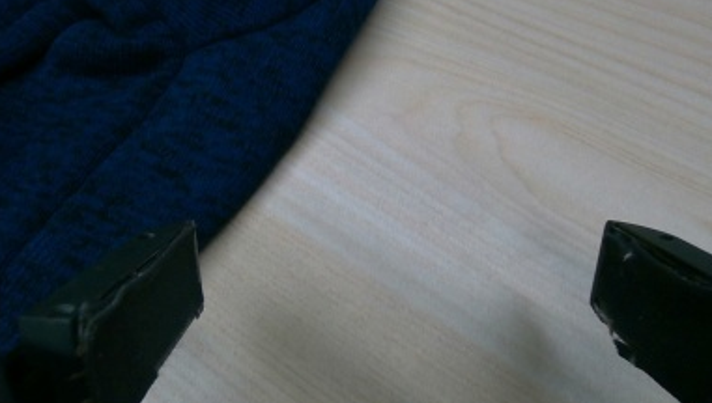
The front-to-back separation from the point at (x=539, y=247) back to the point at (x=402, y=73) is three centimetres.
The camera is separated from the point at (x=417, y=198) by thirteen centimetres.
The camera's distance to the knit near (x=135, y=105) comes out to fourteen centimetres.
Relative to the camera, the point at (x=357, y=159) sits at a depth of fourteen centimetres.
